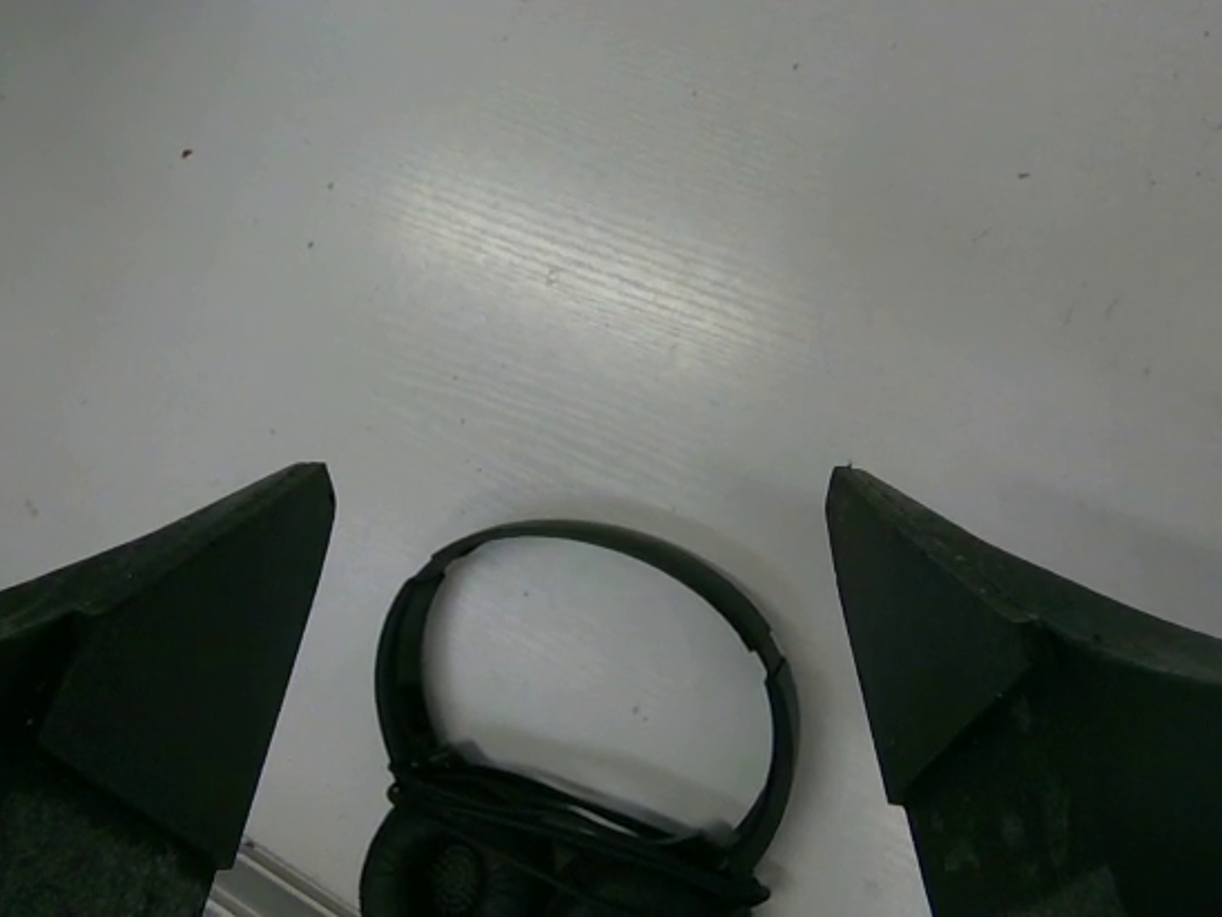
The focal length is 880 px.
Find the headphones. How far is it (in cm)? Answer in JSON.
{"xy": [478, 840], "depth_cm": 30.8}
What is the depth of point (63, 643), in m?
0.078
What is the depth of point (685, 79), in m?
0.323
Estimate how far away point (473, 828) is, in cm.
31.1
